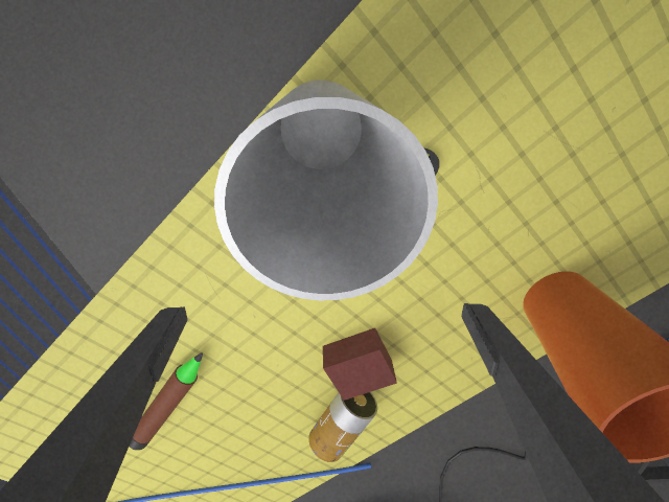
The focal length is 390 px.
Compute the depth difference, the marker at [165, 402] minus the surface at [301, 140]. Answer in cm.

8.5 centimetres farther.

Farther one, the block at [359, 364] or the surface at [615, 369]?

Farther: the block at [359, 364]

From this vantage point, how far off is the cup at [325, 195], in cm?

Roughly 19.5 centimetres.

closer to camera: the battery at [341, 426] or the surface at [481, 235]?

The surface at [481, 235] is closest.

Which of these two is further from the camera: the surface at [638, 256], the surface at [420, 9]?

The surface at [638, 256] is the more distant one.

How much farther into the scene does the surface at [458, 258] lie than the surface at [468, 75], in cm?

About 5.9 centimetres.

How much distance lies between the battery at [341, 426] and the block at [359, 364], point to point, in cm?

Just about 5.9 centimetres.

